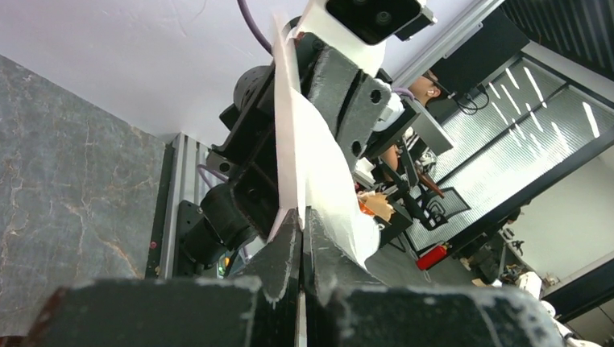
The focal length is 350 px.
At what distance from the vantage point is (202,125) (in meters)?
0.748

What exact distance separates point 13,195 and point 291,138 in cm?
42.6

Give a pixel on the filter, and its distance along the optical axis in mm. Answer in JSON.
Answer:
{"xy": [315, 163], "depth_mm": 143}

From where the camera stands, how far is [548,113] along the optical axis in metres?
3.964

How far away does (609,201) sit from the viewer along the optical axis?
11.160 ft

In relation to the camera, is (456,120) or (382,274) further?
(456,120)

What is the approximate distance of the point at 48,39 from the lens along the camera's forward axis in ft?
1.877

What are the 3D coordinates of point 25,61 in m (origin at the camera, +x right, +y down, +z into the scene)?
(-0.456, -0.182, 0.557)

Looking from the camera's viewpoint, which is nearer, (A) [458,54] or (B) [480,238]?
(A) [458,54]

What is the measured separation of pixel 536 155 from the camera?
12.785 feet

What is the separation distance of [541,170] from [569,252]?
0.910 metres

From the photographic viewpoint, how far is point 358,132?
19.2 centimetres

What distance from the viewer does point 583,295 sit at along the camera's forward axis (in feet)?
9.730

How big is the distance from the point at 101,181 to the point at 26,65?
0.796 feet

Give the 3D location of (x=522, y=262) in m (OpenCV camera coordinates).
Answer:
(2.326, 0.958, 3.729)

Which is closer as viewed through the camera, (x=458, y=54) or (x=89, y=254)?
(x=89, y=254)

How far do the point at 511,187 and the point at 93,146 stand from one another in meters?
4.307

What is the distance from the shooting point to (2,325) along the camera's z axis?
0.318 meters
